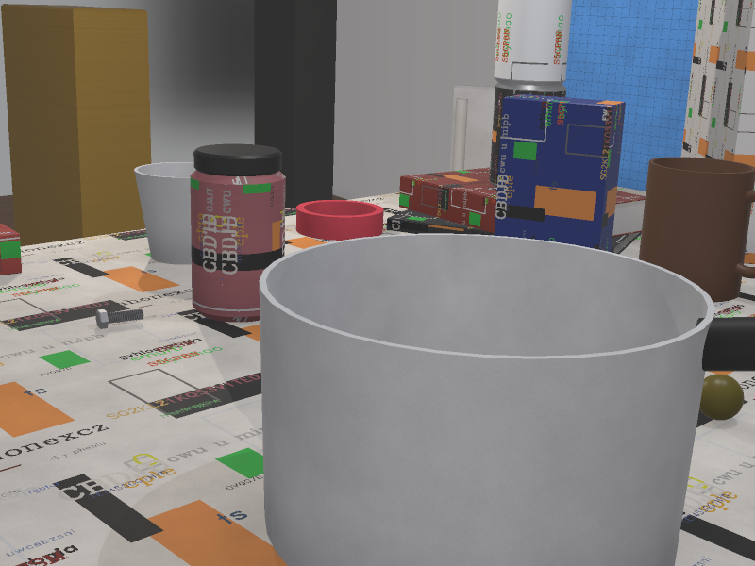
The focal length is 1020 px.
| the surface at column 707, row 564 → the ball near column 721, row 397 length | 16.6 cm. |
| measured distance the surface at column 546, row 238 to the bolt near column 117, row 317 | 34.0 cm. |
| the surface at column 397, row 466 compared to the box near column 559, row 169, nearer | The surface at column 397, row 466. |
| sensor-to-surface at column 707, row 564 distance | 45.2 cm. |
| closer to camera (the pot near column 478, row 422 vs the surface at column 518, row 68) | The pot near column 478, row 422. |
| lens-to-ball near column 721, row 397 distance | 59.7 cm. |
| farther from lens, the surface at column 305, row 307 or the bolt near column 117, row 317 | The bolt near column 117, row 317. |
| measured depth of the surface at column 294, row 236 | 104.3 cm. |
